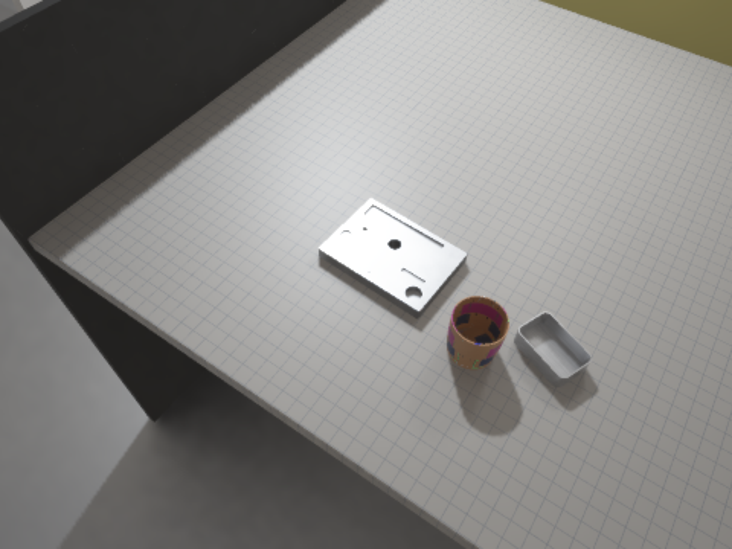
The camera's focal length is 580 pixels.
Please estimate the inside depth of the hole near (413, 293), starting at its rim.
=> about 0.4 inches
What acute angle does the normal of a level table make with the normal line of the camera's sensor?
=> about 36°
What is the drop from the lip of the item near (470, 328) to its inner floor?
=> about 3.0 inches
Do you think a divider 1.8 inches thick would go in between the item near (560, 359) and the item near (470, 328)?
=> nope
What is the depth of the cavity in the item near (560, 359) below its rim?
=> about 1.1 inches
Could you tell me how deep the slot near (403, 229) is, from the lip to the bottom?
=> about 0.2 inches
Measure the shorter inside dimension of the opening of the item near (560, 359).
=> about 2.3 inches
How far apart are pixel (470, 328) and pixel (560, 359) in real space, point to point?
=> about 5.3 inches
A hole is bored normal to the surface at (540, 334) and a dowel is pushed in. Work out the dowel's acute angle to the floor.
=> about 89°
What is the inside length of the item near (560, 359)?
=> about 3.6 inches
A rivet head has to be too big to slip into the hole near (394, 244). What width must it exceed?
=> about 0.9 inches
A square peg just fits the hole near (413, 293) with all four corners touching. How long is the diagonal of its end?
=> about 1.0 inches
